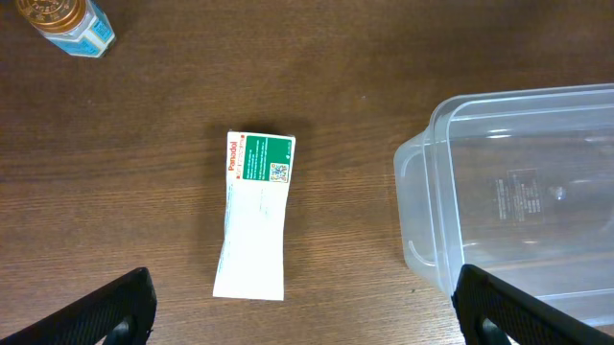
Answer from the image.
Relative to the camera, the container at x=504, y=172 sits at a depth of 28 centimetres.
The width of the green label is 3 centimetres.
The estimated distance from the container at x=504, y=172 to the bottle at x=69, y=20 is 36 centimetres.
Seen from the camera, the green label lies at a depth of 23 centimetres.
